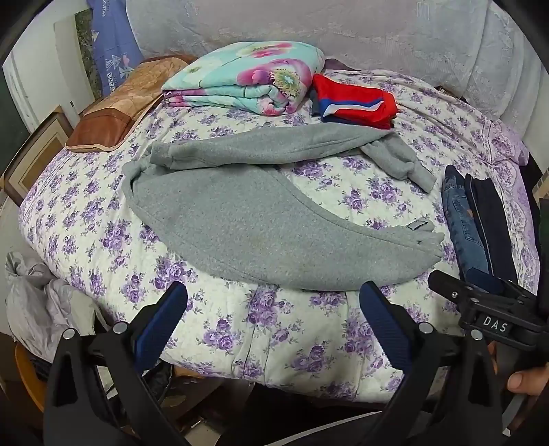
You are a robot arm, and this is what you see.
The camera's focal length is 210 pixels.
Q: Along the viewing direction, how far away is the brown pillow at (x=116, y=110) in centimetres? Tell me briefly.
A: Around 43.6 centimeters.
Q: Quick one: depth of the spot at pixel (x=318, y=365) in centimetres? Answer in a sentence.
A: It's 22.8 centimeters away.
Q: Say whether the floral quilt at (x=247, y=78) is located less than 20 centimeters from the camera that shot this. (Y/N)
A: N.
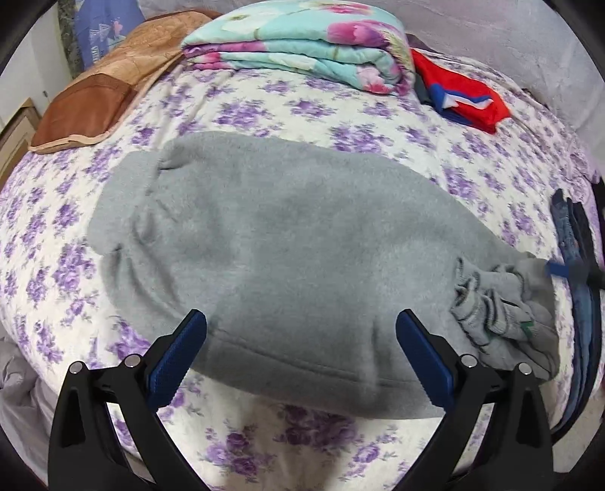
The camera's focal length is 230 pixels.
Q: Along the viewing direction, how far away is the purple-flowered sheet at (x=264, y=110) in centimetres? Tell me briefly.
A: Around 26.7 centimeters.
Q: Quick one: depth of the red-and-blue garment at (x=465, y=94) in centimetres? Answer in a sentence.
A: It's 33.2 centimeters away.
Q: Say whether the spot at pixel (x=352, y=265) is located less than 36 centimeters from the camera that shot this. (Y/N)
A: Y.
